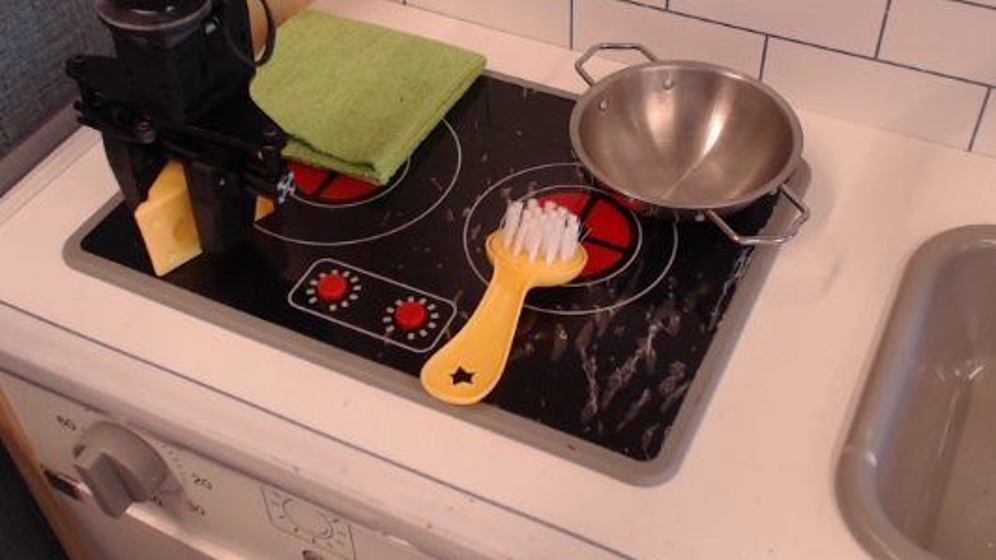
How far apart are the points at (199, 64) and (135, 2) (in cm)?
3.4
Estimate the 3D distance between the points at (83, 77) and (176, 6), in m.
0.073
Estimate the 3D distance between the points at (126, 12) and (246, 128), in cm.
5.9
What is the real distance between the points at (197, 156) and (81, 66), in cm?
6.0
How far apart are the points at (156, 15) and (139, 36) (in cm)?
0.9
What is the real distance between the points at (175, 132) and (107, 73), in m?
0.034
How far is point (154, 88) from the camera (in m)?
0.423
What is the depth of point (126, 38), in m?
0.413
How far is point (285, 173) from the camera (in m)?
0.439
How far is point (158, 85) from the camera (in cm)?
42.1
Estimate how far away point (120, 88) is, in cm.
44.2
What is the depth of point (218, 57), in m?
0.433
